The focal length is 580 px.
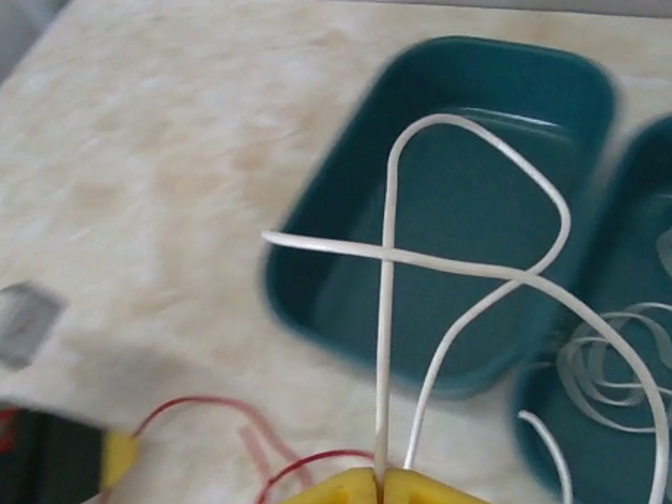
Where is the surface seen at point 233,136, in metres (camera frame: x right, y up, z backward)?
(-0.089, 0.100, -0.516)

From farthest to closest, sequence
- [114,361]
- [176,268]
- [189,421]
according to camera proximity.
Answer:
[176,268] > [114,361] > [189,421]

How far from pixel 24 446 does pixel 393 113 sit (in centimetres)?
31.2

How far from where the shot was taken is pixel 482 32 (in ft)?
1.636

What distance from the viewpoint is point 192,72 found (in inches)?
22.77

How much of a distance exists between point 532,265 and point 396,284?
3.56 inches

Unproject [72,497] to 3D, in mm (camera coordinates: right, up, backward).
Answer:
(-143, -133, -311)

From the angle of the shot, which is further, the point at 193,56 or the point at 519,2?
the point at 193,56

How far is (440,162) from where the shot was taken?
1.419 feet

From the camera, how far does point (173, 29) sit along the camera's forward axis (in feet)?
2.055

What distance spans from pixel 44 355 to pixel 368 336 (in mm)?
254

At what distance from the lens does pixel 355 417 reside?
352mm

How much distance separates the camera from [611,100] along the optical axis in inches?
13.58

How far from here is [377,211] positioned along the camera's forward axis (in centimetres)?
42.5

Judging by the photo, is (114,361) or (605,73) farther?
(114,361)

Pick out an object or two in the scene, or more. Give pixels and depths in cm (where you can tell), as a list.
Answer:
- teal tray (487, 152): 42.5 cm
- white cable (393, 256)

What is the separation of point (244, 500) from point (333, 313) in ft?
0.428

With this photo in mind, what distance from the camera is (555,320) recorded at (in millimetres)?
294
